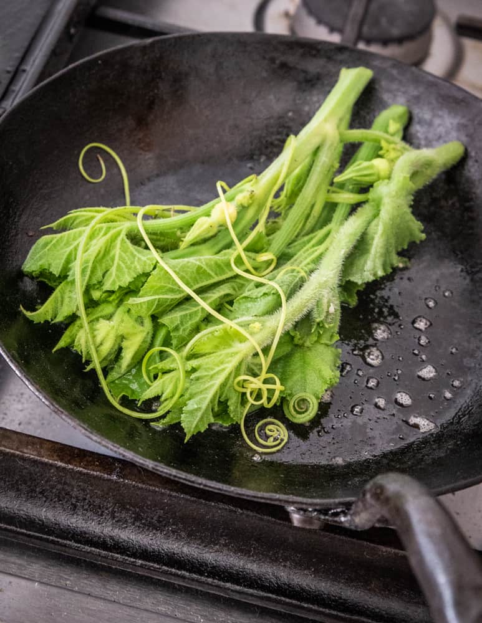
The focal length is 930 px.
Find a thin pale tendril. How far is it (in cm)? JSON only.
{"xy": [259, 381], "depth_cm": 42.1}
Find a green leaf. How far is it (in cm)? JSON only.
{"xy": [96, 259], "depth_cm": 43.0}
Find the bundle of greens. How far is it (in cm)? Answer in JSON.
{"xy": [238, 276], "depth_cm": 45.1}
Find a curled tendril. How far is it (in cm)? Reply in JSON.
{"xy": [103, 167], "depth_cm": 50.3}
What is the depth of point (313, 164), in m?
0.49
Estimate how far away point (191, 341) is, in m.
0.42
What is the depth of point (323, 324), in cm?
44.2
